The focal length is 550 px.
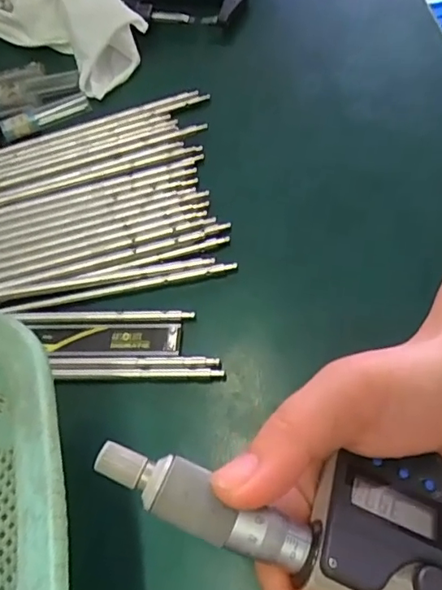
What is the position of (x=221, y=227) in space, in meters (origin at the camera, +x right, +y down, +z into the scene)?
(0.000, -0.037, 0.298)

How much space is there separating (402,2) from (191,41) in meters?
0.15

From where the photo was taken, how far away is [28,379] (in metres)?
0.18

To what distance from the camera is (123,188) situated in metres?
0.31

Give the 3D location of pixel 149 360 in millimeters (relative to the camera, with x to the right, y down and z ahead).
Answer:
(-34, 32, 268)

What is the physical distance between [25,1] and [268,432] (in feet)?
1.11

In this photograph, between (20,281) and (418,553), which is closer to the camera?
(418,553)

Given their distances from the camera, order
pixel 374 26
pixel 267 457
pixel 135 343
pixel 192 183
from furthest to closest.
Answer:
pixel 374 26 > pixel 192 183 > pixel 135 343 > pixel 267 457

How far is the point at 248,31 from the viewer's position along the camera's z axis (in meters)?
0.37

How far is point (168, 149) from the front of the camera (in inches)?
12.60

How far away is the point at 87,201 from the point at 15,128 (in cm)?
7.5

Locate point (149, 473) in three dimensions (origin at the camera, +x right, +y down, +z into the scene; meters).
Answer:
(-0.022, 0.054, 0.168)

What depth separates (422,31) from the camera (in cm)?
34.8

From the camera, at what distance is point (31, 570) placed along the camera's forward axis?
0.517 ft

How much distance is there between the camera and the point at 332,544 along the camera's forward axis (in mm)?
159

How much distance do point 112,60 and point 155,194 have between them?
120mm

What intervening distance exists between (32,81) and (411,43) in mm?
249

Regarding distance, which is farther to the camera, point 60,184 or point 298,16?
point 298,16

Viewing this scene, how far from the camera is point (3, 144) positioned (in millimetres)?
341

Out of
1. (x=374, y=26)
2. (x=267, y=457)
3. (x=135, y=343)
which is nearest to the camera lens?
(x=267, y=457)

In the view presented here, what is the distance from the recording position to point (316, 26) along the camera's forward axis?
37.9cm

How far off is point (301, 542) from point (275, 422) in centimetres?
3.6

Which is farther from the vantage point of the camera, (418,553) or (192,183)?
(192,183)
